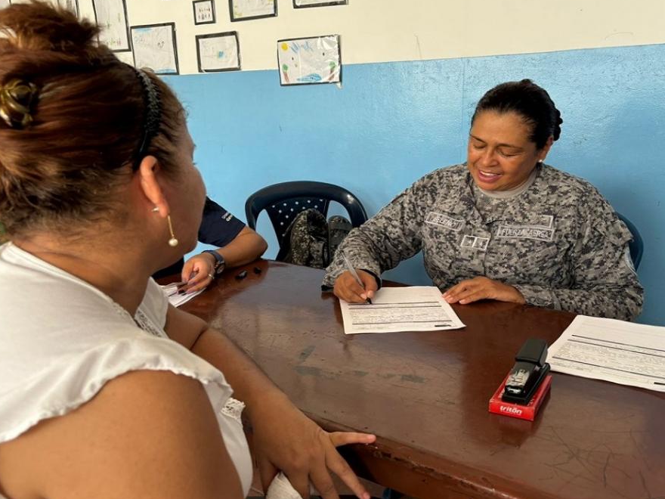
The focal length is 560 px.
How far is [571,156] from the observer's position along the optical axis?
7.31 feet

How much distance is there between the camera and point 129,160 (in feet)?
2.29

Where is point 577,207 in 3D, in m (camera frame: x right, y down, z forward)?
(0.73, -0.12, 1.65)

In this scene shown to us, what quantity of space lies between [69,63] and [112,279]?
0.27 m

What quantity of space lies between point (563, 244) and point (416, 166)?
1092 millimetres

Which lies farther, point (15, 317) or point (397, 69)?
point (397, 69)

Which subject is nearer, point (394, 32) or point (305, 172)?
point (394, 32)

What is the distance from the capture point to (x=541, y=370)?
3.36ft

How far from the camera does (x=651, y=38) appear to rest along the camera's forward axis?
197 cm

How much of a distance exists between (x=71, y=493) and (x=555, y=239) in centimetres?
145

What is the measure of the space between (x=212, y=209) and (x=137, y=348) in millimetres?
1473

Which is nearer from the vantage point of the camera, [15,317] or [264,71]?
[15,317]

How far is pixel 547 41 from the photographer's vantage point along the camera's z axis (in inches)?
85.1

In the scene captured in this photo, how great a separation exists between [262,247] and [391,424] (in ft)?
3.55

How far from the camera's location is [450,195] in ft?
5.92

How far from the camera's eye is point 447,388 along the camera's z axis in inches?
40.9

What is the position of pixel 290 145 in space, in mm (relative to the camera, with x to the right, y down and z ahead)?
(-228, -566, 3052)

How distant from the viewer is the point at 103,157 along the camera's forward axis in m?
0.67

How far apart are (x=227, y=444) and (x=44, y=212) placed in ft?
1.25

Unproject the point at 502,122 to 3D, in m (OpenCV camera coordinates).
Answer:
(0.50, -0.37, 1.63)

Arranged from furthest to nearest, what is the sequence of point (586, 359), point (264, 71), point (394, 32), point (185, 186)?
point (264, 71) > point (394, 32) > point (586, 359) > point (185, 186)

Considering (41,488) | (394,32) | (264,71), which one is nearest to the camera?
(41,488)

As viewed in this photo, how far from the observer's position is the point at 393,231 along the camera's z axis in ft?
6.15
